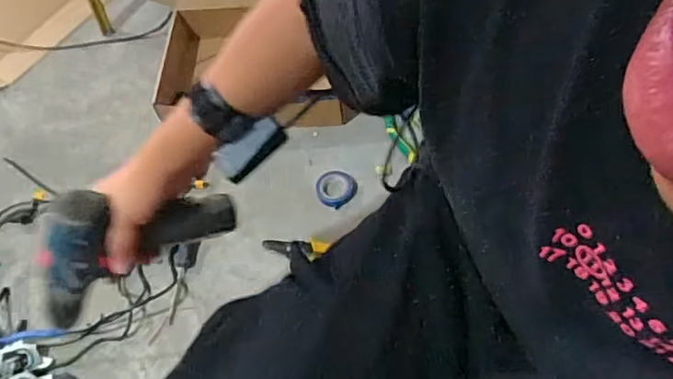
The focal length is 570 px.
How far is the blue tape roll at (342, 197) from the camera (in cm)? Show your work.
Edge pixels: (315, 189), (358, 189)
Real size ≈ 7.7 cm
Size in the image = 358 − 315 = 43 px
Distance from the camera = focal length × real size / size in the image = 570 × 7.7 / 43 = 102.1 cm
